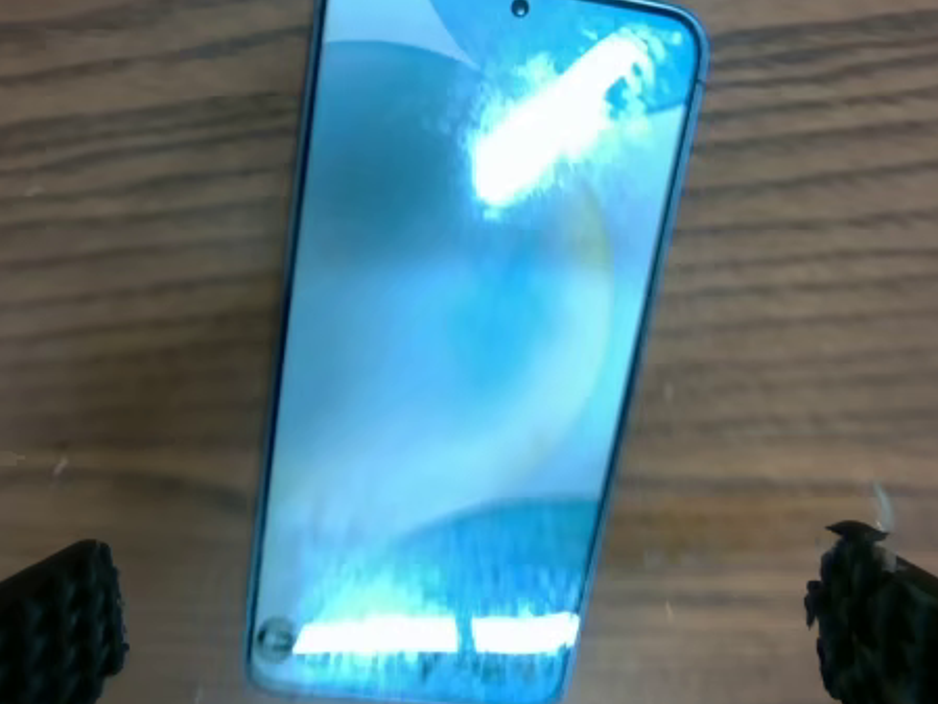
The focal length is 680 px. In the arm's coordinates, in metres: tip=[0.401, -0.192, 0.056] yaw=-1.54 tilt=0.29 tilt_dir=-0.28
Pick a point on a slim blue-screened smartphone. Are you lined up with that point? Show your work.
Slim blue-screened smartphone: pixel (500, 105)
Spot straight below the gripper: (422, 455)
Offset right in the picture ≈ 0.014 m
Offset up in the picture ≈ 0.072 m
Picture right, in the arm's axes = (cos(yaw), sin(yaw)) = (cos(-1.54), sin(-1.54)) = (0.031, -1.000)
Picture up, in the arm's axes = (-sin(yaw), cos(yaw)) = (1.000, 0.031)
Move = offset right × picture right + offset up × picture up = 0.014 × (0.031, -1.000) + 0.072 × (1.000, 0.031) = (0.072, -0.012) m
Goal = tip + move = (0.401, -0.192) + (0.072, -0.012) = (0.473, -0.204) m
Length of the move = √(0.072² + (-0.012)²) = 0.073 m
Lined up (within 0.02 m)? 0.073 ≥ 0.02, so no
